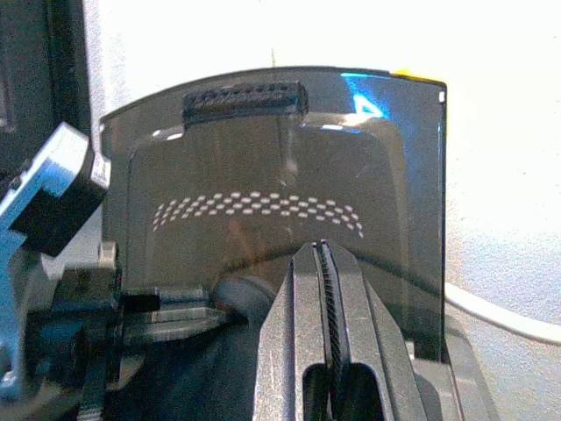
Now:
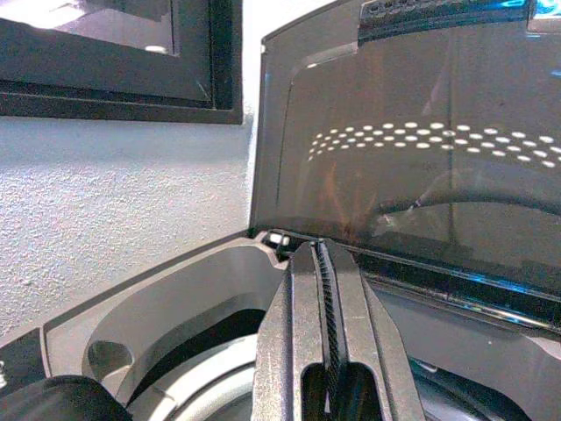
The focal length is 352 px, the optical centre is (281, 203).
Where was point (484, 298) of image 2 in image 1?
hidden
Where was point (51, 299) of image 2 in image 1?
out of view
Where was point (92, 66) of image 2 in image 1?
out of view
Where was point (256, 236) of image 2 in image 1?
hidden
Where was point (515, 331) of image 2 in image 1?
hidden
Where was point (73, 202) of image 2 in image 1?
out of view
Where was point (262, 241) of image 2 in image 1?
hidden
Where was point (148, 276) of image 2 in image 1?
out of view
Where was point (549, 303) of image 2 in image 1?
hidden
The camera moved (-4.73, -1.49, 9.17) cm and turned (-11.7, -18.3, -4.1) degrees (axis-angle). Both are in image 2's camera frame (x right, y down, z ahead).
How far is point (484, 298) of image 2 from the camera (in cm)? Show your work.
Match in image 1: hidden, so can't triangulate
Depth by eye ≈ 31.3 cm
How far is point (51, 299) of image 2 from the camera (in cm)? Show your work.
Match in image 1: out of view, so can't triangulate
Depth by eye ≈ 42.9 cm
